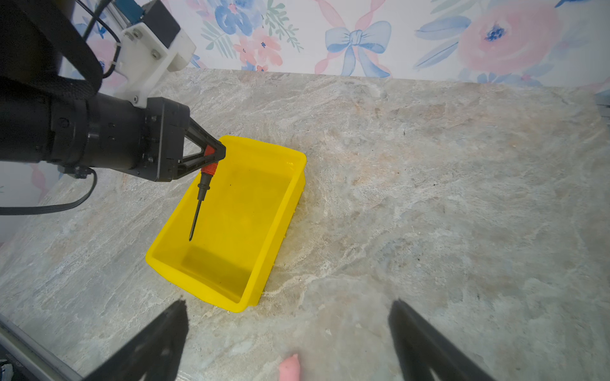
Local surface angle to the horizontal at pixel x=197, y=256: 3 degrees
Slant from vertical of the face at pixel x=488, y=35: 4 degrees
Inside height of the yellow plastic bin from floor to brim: 71 millimetres
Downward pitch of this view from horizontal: 60 degrees
